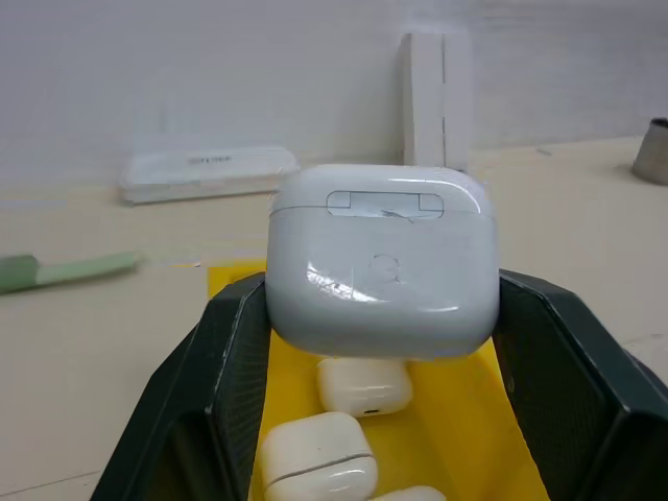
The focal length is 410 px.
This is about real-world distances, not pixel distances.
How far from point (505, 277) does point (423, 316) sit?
2.3 cm

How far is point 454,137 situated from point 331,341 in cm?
56.5

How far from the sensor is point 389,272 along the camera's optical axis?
87 mm

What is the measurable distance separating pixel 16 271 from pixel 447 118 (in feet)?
1.731

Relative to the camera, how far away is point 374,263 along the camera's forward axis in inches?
3.44

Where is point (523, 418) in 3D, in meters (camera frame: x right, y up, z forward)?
(0.037, -0.032, 0.079)

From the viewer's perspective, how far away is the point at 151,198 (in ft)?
1.582

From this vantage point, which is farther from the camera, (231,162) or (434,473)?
(231,162)

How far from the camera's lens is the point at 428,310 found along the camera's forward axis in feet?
0.272

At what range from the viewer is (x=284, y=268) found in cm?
8.9

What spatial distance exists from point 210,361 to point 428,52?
580mm

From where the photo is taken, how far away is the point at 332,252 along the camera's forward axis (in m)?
0.089

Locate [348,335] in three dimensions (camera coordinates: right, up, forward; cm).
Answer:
(0.3, -1.7, 8.5)

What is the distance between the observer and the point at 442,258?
8.8cm

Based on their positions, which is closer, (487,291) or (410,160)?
(487,291)

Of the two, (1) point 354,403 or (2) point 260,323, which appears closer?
(2) point 260,323

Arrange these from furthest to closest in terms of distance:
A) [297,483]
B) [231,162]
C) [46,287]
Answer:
[231,162] > [46,287] > [297,483]

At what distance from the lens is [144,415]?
0.060 m

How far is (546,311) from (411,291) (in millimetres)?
25

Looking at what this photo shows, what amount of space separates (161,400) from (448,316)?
54 millimetres

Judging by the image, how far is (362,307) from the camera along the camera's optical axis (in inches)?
3.30

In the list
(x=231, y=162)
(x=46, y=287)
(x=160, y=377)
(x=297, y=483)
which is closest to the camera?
(x=160, y=377)

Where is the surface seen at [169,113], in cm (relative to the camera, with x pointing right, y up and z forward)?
(-21.1, 18.1, 52.5)
